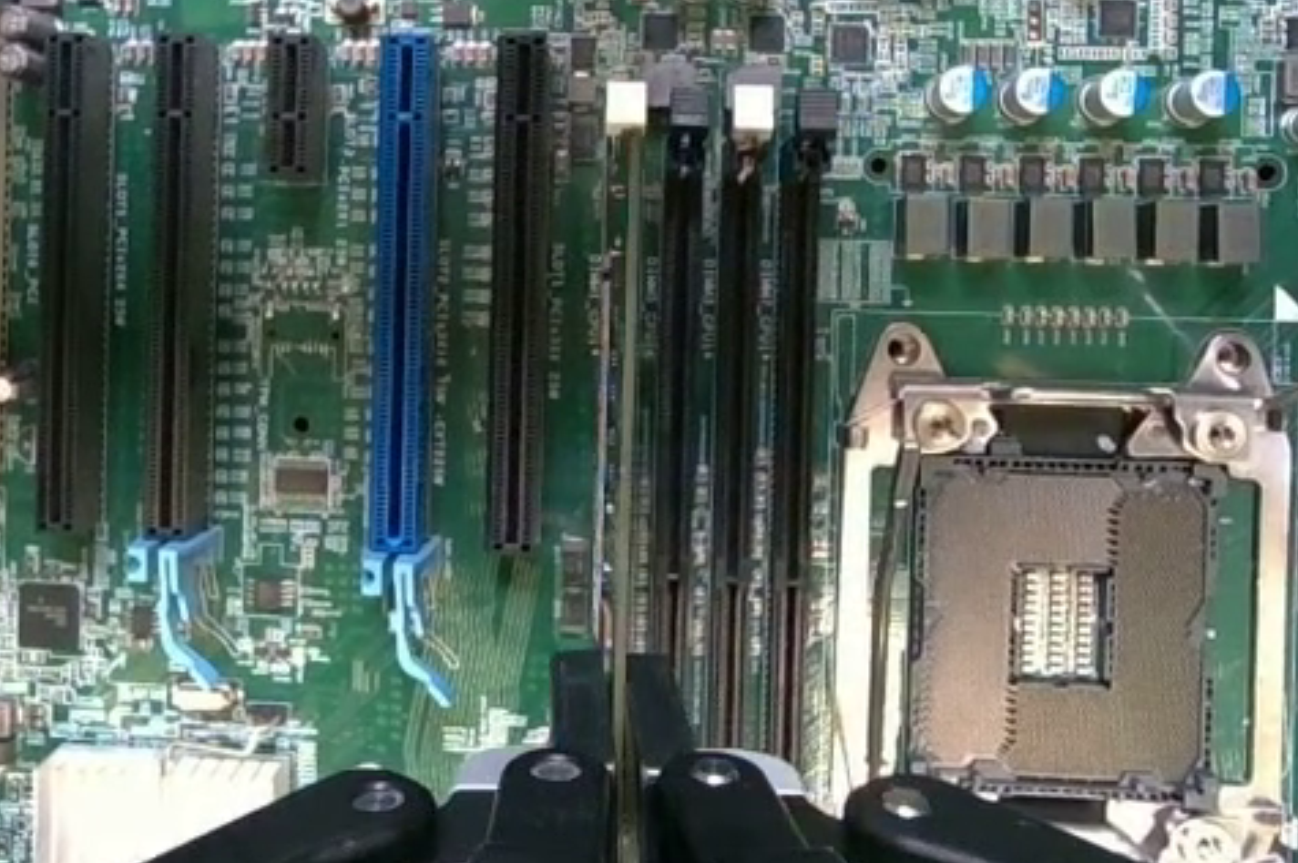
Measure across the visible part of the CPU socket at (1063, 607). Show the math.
Physical span ≈ 7.9 cm
Opposite edges: (834, 594), (1292, 620)
Apparent span = √((1292 - 834)² + (620 - 594)²) = 459 px
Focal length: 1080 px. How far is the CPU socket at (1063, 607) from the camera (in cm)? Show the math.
Distance from the camera = focal length × physical span / apparent span = 1080 × 7.9 / 459 = 18.6 cm
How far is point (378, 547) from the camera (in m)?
0.18
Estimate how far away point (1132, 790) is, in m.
0.18
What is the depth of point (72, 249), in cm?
19.3
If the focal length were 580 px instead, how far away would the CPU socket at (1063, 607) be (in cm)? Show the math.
Distance from the camera = focal length × physical span / apparent span = 580 × 7.9 / 459 = 10.0 cm
